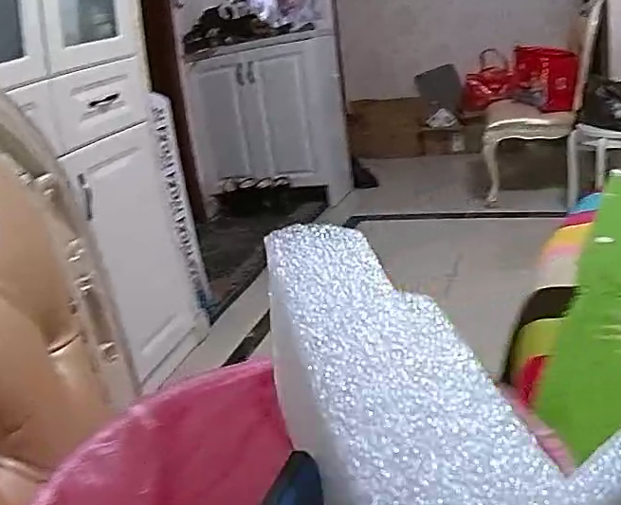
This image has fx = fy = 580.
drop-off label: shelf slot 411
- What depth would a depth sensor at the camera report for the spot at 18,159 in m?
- 0.49m
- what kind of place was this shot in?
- inside a home, tiled floor
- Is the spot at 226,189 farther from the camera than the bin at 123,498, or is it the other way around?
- the spot at 226,189
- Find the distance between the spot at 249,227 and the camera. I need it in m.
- 3.15m
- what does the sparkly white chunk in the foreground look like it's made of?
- white packing foam
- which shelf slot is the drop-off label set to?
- slot 411
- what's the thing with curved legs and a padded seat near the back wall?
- It's a cream-coloured chair with bags sitting on it.
